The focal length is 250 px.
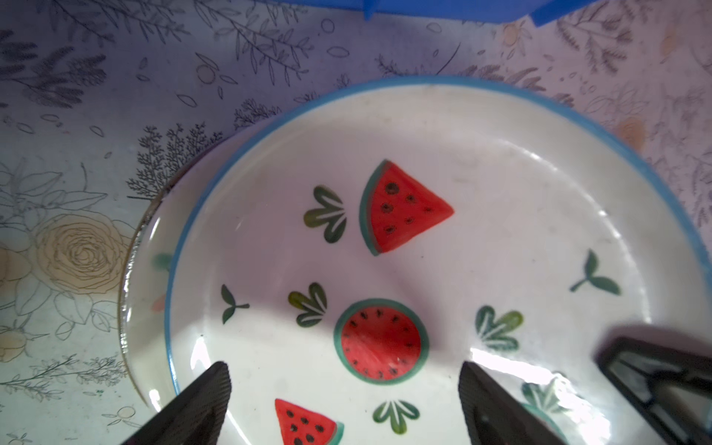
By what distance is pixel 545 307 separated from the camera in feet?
0.316

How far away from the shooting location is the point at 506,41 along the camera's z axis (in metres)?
0.148

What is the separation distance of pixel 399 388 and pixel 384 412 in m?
0.014

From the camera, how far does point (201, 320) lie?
11.3 cm

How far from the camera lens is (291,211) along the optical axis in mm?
102

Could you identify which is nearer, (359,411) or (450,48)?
(359,411)

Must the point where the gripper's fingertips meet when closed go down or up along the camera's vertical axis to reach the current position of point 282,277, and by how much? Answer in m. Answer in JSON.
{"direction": "up", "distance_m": 0.033}

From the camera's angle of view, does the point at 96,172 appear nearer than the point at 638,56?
Yes

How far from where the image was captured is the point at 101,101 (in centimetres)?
10.9

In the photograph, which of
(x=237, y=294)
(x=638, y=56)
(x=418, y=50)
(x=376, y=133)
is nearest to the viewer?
(x=376, y=133)

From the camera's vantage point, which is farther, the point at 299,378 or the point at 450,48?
the point at 450,48

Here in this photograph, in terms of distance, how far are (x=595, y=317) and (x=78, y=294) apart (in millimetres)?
229

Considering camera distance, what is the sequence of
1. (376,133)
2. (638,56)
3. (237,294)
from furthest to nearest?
(638,56), (237,294), (376,133)

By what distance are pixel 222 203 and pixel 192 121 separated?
0.051 metres

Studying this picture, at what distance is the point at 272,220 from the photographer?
10.3 cm

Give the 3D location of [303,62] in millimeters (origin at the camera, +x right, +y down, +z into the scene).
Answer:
(-21, -80, 124)

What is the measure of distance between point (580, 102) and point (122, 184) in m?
0.280

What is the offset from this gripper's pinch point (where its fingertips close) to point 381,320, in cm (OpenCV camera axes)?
(1.7, -1.5, 1.7)

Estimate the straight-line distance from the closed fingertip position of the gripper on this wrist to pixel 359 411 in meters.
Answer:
0.039

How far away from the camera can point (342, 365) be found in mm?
117

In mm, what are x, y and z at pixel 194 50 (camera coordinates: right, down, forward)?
(-68, -77, 112)

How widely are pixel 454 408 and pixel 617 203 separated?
0.097 meters

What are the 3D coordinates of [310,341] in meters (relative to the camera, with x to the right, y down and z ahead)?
(-0.016, 0.047, 0.117)

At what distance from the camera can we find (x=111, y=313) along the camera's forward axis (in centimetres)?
13.0

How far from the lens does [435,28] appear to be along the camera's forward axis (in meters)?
0.136

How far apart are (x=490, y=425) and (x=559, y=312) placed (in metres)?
0.051

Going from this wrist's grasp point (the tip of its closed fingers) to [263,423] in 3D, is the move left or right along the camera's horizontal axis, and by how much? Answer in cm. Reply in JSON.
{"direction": "left", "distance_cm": 3.9}
